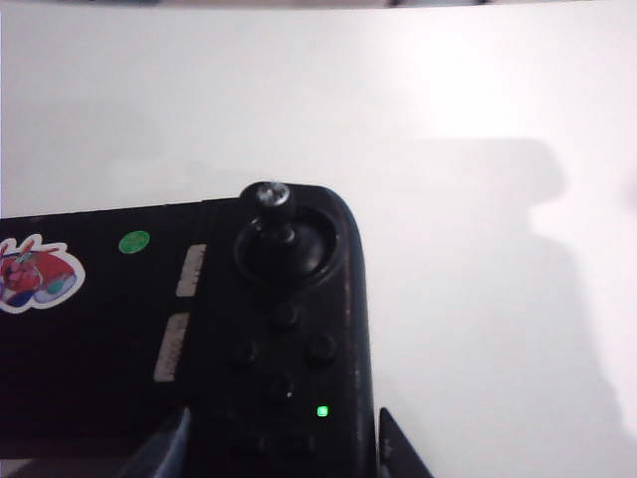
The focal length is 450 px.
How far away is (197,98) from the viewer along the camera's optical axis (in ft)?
0.757

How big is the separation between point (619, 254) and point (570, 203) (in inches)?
0.97

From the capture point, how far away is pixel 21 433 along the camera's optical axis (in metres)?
0.117

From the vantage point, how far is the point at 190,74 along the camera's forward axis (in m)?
0.243

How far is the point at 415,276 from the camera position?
6.24 inches

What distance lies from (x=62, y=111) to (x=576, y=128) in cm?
24.7

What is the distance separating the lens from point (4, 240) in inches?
6.19

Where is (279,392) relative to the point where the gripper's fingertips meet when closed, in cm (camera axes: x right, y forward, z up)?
(-0.1, 0.6, 0.2)

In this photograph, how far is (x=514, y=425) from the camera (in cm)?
12.8

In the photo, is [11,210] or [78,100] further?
[78,100]

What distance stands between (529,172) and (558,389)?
0.278 ft

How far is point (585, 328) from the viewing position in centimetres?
14.1

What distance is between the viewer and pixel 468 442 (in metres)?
0.127

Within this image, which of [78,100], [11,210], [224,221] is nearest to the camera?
[224,221]

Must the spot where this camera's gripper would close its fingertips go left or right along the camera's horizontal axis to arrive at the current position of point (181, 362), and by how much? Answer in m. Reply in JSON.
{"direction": "left", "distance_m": 0.028}

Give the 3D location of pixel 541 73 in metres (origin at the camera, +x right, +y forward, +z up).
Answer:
(0.100, 0.210, 0.076)

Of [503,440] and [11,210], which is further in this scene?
[11,210]

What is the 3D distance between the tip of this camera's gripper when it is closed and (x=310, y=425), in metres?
0.007

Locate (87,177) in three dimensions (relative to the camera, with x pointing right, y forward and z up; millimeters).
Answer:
(-108, 207, 27)

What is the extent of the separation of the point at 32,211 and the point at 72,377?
108 millimetres

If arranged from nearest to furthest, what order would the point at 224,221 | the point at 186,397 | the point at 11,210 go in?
the point at 186,397
the point at 224,221
the point at 11,210

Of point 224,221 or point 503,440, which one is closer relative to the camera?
point 503,440

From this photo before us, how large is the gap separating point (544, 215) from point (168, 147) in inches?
6.44

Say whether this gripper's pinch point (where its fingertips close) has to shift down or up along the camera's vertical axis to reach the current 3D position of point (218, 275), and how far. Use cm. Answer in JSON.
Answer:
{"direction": "up", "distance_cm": 2.6}

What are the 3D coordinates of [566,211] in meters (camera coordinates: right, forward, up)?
(0.088, 0.166, 0.010)

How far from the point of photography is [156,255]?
0.483ft
